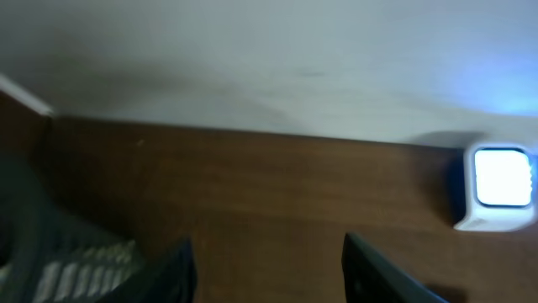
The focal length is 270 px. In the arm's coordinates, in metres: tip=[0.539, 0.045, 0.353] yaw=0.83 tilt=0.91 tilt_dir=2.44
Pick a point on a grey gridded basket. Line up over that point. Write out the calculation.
Grey gridded basket: pixel (71, 261)
Spot straight below the gripper: (281, 277)
Gap right in the picture ≈ -0.242 m
Gap up in the picture ≈ 0.011 m
Picture right, in the arm's axes = (cos(yaw), sin(yaw)) = (cos(0.83), sin(0.83)) = (0.675, 0.738)
Picture up, in the arm's axes = (-sin(yaw), cos(yaw)) = (-0.738, 0.675)
Move = gap right × picture right + gap up × picture up = -0.242 × (0.675, 0.738) + 0.011 × (-0.738, 0.675) = (-0.171, -0.171) m
Target = tip + move = (0.539, 0.045) + (-0.171, -0.171) = (0.368, -0.126) m
Length of the move = √((-0.171)² + (-0.171)²) = 0.242 m
Already lined up (within 0.02 m)? 0.242 ≥ 0.02, so no
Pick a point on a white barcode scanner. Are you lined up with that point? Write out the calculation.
White barcode scanner: pixel (492, 172)
Spot straight below the gripper: (281, 277)
Gap right in the picture ≈ 0.305 m
Gap up in the picture ≈ 0.136 m
Picture right, in the arm's axes = (cos(yaw), sin(yaw)) = (cos(0.83), sin(0.83)) = (0.675, 0.738)
Picture up, in the arm's axes = (-sin(yaw), cos(yaw)) = (-0.738, 0.675)
Move = gap right × picture right + gap up × picture up = 0.305 × (0.675, 0.738) + 0.136 × (-0.738, 0.675) = (0.106, 0.317) m
Target = tip + move = (0.539, 0.045) + (0.106, 0.317) = (0.645, 0.362) m
Length of the move = √(0.106² + 0.317²) = 0.334 m
Lined up (within 0.02 m)? 0.334 ≥ 0.02, so no
